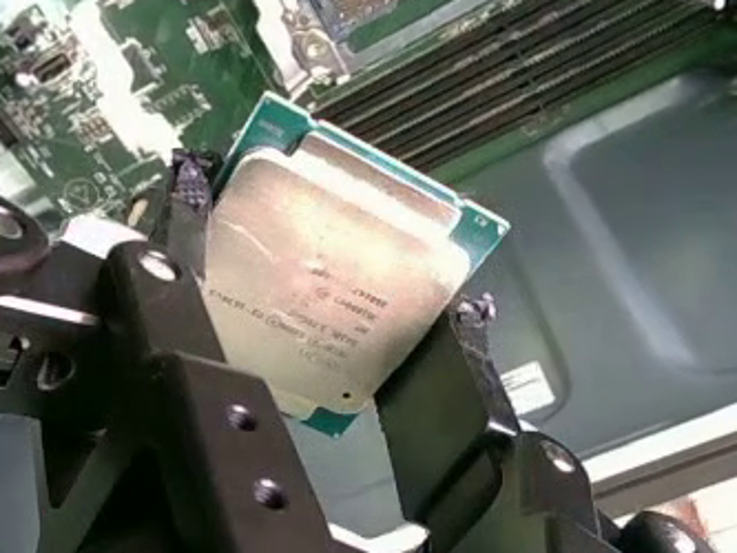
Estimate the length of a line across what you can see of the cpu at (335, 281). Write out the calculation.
Physical size ≈ 4.3 cm
Endpoints: (211, 211), (427, 333)
Apparent size = √((427 - 211)² + (333 - 211)²) = 248 px
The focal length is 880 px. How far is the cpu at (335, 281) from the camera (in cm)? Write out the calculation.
Depth = focal length · physical size / apparent size = 880 · 4.3 / 248 = 15.3 cm
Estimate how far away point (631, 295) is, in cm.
22.7
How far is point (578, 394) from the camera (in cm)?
20.9
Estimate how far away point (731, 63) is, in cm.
27.6
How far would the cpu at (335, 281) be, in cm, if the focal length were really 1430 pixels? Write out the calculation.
Depth = focal length · physical size / apparent size = 1430 · 4.3 / 248 = 24.8 cm
